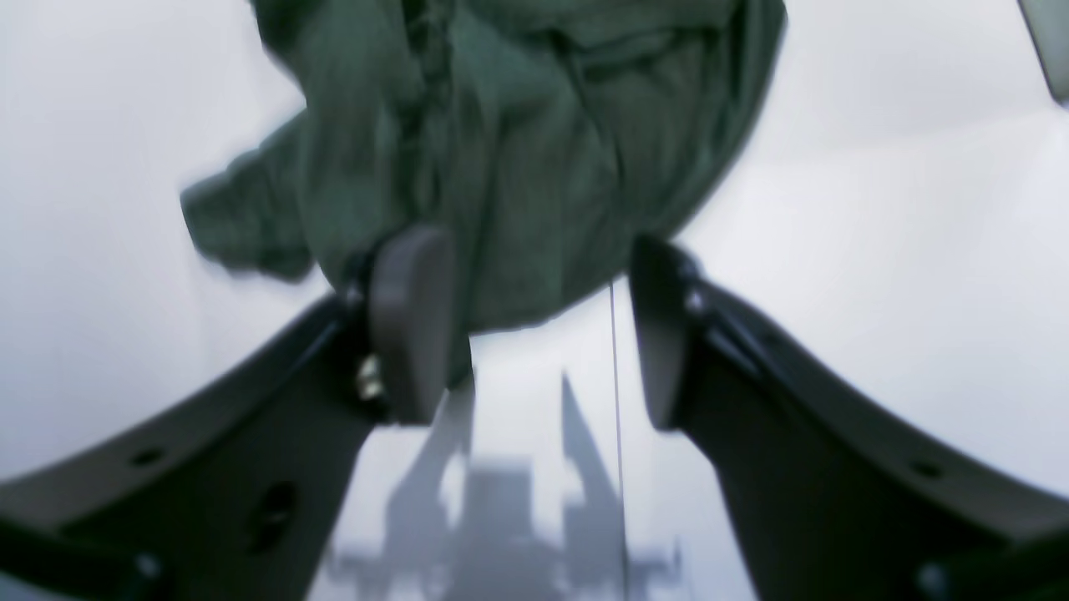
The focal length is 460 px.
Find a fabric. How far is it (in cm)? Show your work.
Pixel: (529, 122)
Edge pixels: (189, 188), (711, 188)
Size in the image = 711 − 189 = 522 px
Real size ≈ 30.4 cm
Depth = focal length × real size ÷ size in the image = 460 × 30.4 ÷ 522 = 26.8 cm
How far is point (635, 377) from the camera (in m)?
0.27
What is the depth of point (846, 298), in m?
0.28
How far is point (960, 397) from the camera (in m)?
0.27
